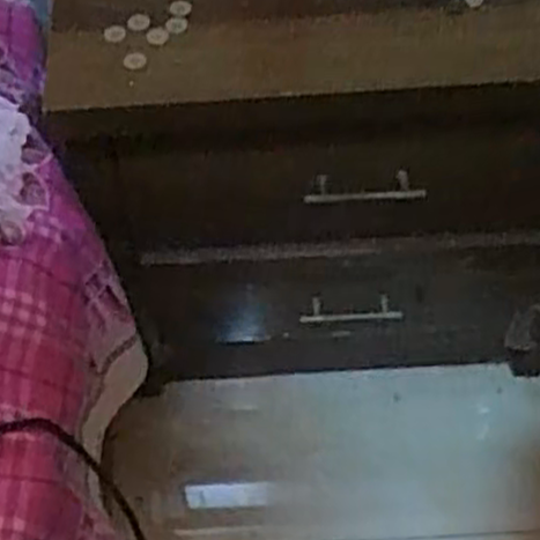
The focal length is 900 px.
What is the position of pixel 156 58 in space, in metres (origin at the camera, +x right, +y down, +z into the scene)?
(-0.080, -0.149, 0.626)

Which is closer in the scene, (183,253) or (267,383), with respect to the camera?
(183,253)

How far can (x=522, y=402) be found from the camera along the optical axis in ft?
3.258

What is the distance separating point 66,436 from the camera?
0.566 m

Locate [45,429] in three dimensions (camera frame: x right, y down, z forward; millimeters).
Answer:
(-137, 97, 553)

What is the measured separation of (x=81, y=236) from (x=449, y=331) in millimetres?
434

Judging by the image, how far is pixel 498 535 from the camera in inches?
36.47

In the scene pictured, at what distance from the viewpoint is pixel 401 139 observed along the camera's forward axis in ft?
2.156

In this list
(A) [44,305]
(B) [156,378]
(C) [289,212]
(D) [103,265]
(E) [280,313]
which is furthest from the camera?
(B) [156,378]

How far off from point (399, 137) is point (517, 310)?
0.986 ft

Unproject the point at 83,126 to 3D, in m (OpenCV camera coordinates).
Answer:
(-0.128, -0.098, 0.610)

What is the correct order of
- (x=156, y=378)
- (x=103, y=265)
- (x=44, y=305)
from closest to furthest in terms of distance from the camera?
(x=44, y=305) < (x=103, y=265) < (x=156, y=378)

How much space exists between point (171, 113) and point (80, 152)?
7.7 cm

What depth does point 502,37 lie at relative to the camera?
62.8 cm

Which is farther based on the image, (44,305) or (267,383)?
(267,383)

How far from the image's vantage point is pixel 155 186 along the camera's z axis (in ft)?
2.268

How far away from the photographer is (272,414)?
990mm

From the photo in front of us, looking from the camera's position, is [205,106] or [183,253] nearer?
[205,106]

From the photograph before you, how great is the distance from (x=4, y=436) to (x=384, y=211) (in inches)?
14.16

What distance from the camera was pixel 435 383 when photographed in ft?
3.288

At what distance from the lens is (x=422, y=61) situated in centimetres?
63.2

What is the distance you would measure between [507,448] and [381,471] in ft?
0.435

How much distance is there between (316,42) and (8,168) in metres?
0.228
